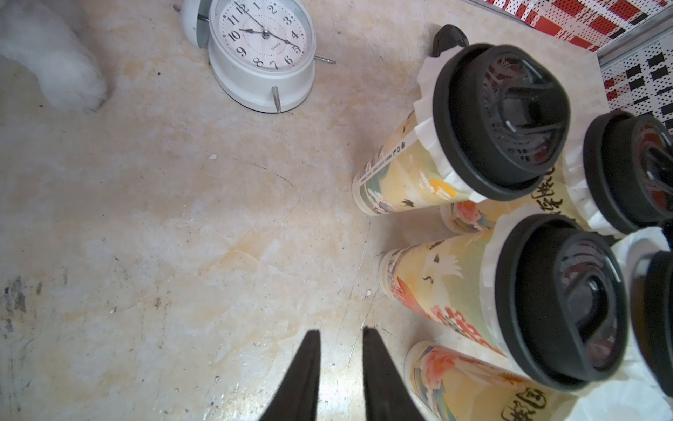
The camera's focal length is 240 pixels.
(1) How far must the arm move sideways so the gripper is aligned with the black lid at [562, 309]? Reply in plain English.
Solution: Should be 10.1 cm to the right.
(2) If the end effector should aim straight at the white alarm clock, what in-plane move is needed? Reply in plain English.
Solution: 8.4 cm to the left and 12.6 cm up, roughly.
(3) What distance along the pointing axis separates the jaws from the white alarm clock? Reply in plain English.
Solution: 22.8 cm forward.
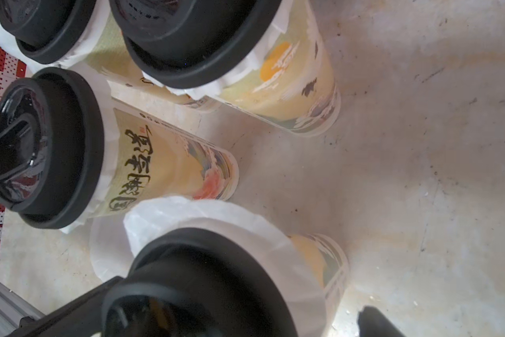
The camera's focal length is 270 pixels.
(4) How far must the arm move sideways so the gripper is aligned with the black lid at [42, 146]? Reply in plain English.
Solution: Should be 10.9 cm to the left.
(5) What distance along the pointing axis separates the jaws from the black lid at [42, 146]? Reply in plain English.
Solution: 6.5 cm forward.
